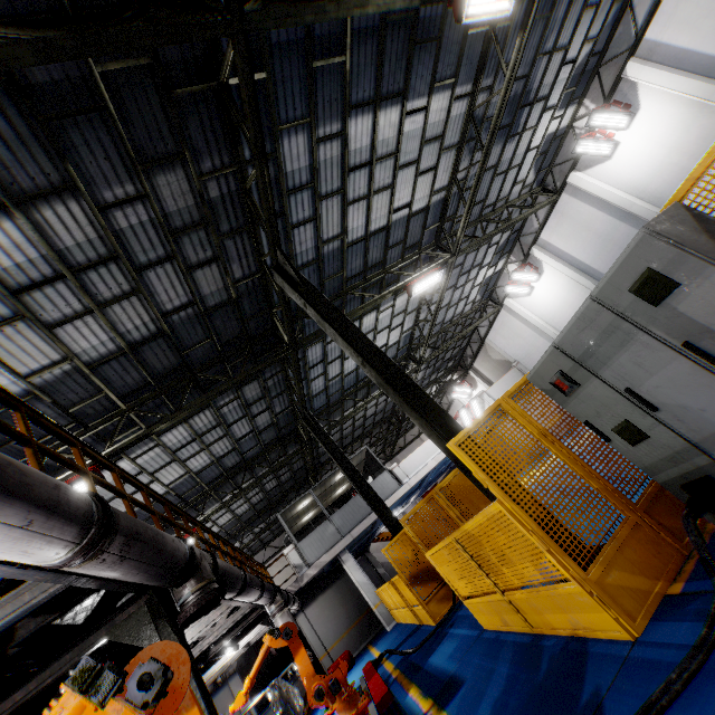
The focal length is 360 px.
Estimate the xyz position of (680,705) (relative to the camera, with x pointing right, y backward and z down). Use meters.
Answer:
(2.09, -2.31, 2.25)

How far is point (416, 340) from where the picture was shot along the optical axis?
20.5m

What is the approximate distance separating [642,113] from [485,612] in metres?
17.7

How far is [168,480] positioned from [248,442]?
3.33 m

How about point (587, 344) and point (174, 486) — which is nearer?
point (587, 344)

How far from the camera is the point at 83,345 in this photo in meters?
7.88

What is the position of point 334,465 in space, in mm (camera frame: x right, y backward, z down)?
(-1685, -26297, 7930)

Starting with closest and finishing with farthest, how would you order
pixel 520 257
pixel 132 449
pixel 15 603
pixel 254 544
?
pixel 15 603
pixel 132 449
pixel 520 257
pixel 254 544

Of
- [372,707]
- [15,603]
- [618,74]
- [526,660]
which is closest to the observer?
[15,603]

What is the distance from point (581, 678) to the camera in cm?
327

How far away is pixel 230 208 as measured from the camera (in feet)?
26.3

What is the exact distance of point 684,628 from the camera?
2791 mm

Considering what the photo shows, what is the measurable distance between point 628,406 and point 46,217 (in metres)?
8.73

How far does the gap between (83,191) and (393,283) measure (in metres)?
10.5

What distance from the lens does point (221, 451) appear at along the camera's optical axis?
14.7 meters

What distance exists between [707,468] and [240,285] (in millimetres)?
9457

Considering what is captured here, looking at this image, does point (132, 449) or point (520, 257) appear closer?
point (132, 449)

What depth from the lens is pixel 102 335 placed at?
316 inches

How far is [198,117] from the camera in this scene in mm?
6480

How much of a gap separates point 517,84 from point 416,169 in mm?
4580

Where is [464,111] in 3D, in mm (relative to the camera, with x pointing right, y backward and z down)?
(3229, -10820, -7456)

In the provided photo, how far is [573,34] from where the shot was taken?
11711 millimetres

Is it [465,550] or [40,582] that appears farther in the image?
[465,550]
